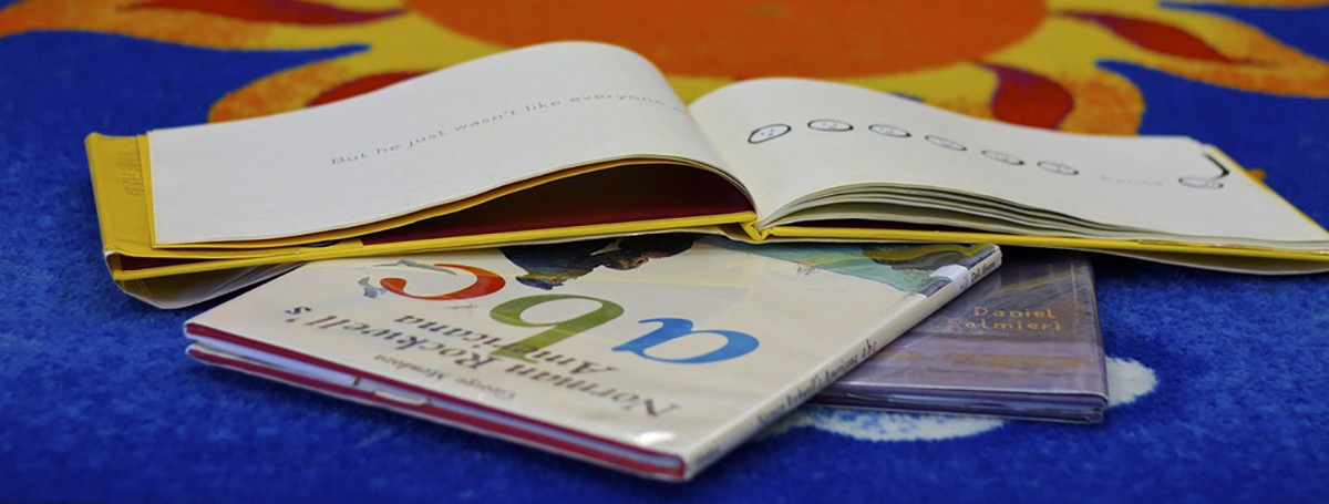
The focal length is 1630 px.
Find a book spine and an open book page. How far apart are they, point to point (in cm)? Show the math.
Book spine: pixel (852, 356), depth ≈ 62.3 cm
Open book page: pixel (416, 143), depth ≈ 74.4 cm
Difference across the image ≈ 20.5 cm
Depth difference = 74.4 − 62.3 = 12.1 cm
Distance = √(difference across the image² + depth difference²) = √(20.5² + 12.1²) = 23.8 cm
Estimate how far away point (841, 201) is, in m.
0.70
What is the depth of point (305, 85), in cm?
99.7
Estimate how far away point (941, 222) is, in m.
0.72
